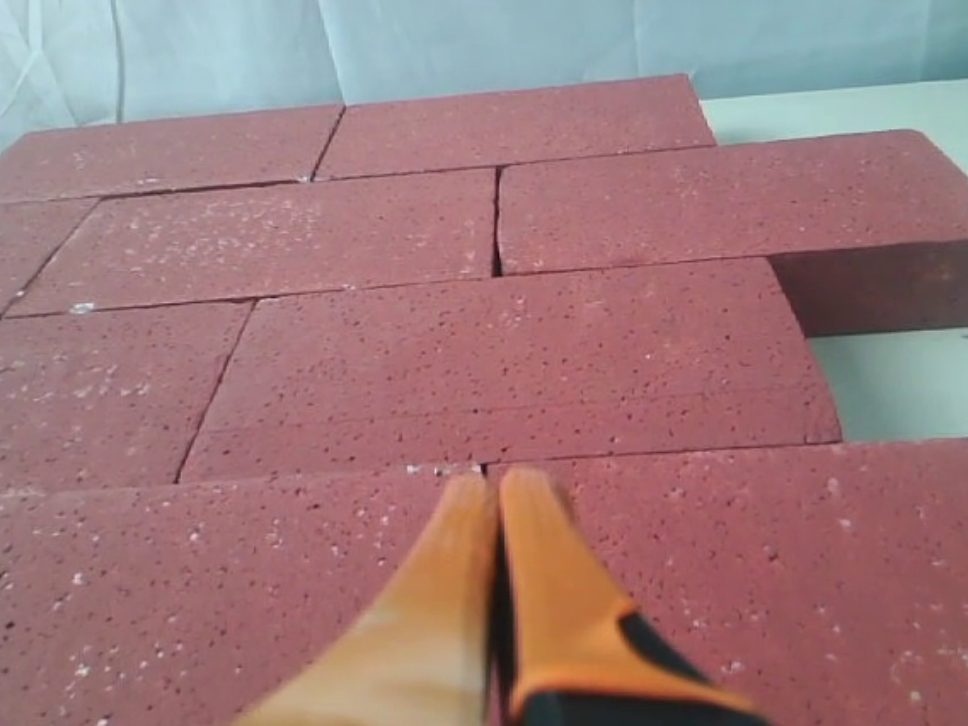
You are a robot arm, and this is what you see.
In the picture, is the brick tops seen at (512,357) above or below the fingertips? The brick tops seen at (512,357) appears above the fingertips in the picture.
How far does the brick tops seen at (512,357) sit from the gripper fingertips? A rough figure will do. 22 centimetres in a straight line.
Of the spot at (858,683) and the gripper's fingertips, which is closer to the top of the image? The gripper's fingertips are closer to the top edge than the spot at (858,683).
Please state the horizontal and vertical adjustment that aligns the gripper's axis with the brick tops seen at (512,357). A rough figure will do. Go 1 centimetre right and 6 centimetres down.
